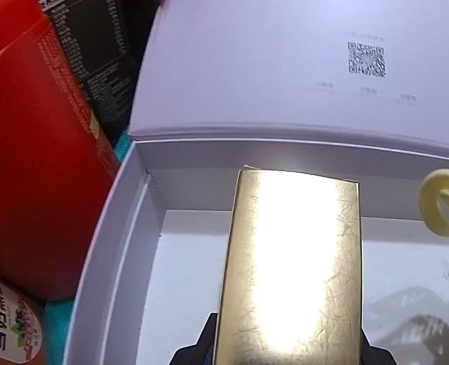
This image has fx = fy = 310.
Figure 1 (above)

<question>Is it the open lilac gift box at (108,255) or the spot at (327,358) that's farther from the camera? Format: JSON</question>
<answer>{"answer": "open lilac gift box at (108,255)"}</answer>
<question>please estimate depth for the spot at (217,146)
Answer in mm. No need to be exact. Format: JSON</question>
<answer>{"answer_mm": 137}</answer>
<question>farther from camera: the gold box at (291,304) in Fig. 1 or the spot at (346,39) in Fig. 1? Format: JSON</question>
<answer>{"answer": "spot at (346,39) in Fig. 1"}</answer>
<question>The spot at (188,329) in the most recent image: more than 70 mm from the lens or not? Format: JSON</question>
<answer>{"answer": true}</answer>
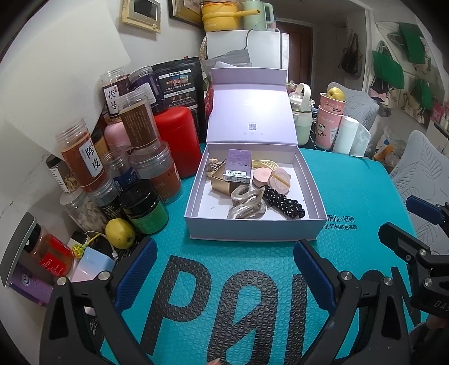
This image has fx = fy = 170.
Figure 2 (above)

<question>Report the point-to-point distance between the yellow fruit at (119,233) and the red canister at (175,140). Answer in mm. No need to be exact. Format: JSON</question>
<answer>{"answer_mm": 210}</answer>
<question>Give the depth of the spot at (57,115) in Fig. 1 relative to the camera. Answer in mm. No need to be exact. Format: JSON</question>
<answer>{"answer_mm": 114}</answer>
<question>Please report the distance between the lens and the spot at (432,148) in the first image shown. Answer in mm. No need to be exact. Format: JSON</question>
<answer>{"answer_mm": 118}</answer>
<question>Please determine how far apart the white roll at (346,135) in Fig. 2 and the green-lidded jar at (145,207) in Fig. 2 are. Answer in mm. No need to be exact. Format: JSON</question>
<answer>{"answer_mm": 558}</answer>
